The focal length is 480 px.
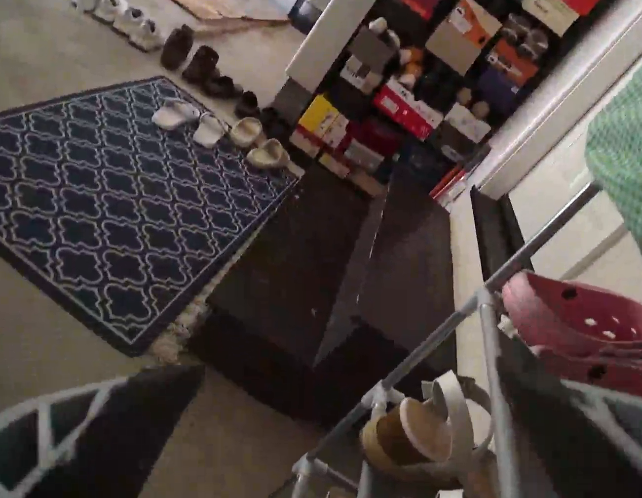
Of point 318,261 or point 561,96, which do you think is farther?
point 561,96

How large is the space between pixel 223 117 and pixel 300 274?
42.01 inches

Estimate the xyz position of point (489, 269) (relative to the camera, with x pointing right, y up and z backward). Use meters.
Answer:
(0.433, -0.052, -1.206)

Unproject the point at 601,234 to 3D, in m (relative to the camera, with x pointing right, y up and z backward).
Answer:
(0.542, 0.028, -0.876)

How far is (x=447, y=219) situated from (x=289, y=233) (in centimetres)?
64.7

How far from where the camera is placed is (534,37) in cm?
170.5

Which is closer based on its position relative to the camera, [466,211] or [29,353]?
[29,353]

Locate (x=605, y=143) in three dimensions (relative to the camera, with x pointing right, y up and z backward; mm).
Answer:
(202, 75, -319)

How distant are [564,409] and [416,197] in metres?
1.650

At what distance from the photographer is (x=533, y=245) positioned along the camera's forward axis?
43.1 cm

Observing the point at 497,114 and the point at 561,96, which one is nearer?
the point at 561,96

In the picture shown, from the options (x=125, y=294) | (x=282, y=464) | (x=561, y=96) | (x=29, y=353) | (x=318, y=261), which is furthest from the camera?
(x=561, y=96)

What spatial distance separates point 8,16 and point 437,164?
5.723 feet

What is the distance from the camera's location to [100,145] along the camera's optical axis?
55.55 inches

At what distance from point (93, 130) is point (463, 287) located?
1.190m

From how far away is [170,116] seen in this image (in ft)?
5.642

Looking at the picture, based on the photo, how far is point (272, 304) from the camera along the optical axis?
110.9cm

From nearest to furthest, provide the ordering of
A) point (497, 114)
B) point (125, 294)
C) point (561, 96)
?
point (125, 294) < point (561, 96) < point (497, 114)

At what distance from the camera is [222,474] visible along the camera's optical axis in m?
0.921

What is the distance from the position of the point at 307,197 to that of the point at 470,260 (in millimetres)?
573

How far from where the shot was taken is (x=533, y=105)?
169.0 centimetres

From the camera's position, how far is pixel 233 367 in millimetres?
1074

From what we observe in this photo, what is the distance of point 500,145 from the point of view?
1735 mm
